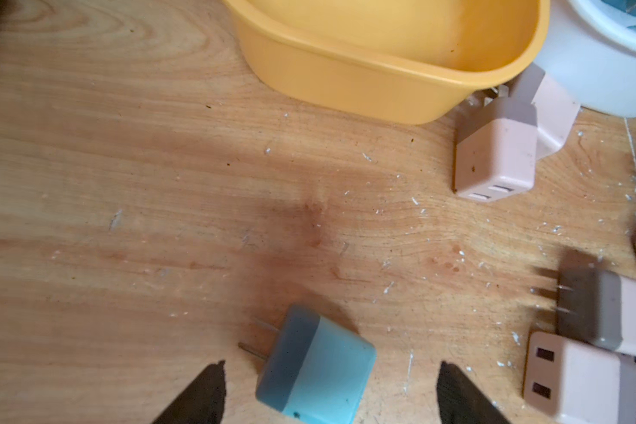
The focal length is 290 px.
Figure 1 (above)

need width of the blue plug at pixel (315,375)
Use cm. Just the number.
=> 4
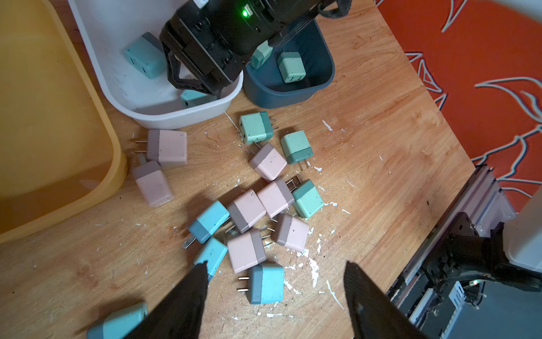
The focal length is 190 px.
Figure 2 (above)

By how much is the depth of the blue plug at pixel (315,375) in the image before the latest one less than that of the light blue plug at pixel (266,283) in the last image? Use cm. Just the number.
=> 12
